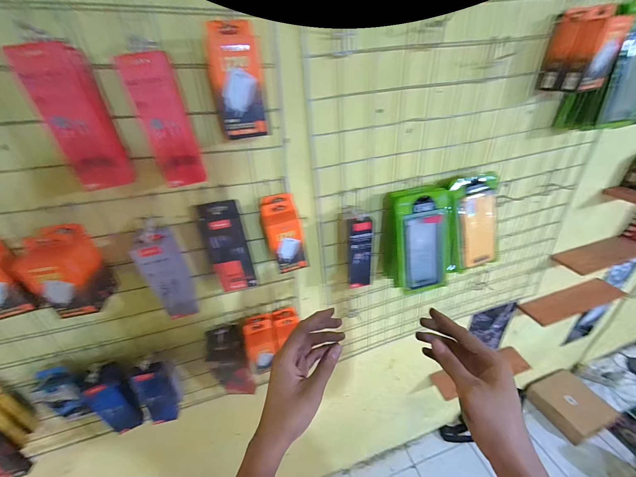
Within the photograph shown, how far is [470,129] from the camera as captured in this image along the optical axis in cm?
54.8

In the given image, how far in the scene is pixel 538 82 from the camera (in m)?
0.536

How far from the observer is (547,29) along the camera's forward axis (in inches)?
19.41

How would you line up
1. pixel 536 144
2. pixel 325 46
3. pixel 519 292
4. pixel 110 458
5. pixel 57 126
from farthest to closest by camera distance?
pixel 519 292, pixel 110 458, pixel 536 144, pixel 325 46, pixel 57 126

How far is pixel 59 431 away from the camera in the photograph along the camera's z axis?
0.598m

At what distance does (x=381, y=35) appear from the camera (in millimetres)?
420

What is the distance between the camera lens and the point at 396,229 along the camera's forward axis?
53.8 cm

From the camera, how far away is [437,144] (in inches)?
21.43

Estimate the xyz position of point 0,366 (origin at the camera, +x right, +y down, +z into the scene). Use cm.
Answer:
(-57.6, 23.2, 48.5)

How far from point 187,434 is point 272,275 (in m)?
0.662

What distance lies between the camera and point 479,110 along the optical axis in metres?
0.534

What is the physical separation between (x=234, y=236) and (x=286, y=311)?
9.73 inches

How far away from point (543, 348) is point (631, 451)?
0.572m

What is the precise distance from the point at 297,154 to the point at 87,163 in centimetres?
28.8

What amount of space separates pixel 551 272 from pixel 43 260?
1.271 metres

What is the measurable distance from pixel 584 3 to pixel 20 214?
3.208ft

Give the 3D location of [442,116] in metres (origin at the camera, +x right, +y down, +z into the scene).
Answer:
(0.240, -0.234, 0.516)

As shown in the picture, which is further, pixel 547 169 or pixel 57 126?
pixel 547 169

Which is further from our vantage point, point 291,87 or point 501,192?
point 501,192

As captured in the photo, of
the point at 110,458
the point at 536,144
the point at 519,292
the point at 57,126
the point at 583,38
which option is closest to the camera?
the point at 57,126

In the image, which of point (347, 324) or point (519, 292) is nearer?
point (347, 324)

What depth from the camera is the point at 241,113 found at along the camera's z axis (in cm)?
33.2

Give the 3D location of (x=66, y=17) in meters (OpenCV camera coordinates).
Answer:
(-0.285, -0.250, 0.303)
